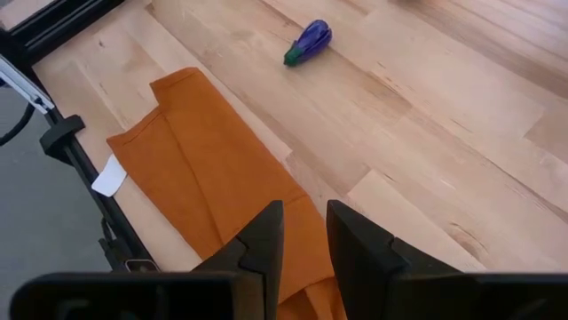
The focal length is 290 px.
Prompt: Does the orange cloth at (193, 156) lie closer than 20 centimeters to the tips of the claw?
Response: nope

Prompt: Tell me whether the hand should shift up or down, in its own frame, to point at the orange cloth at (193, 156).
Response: down

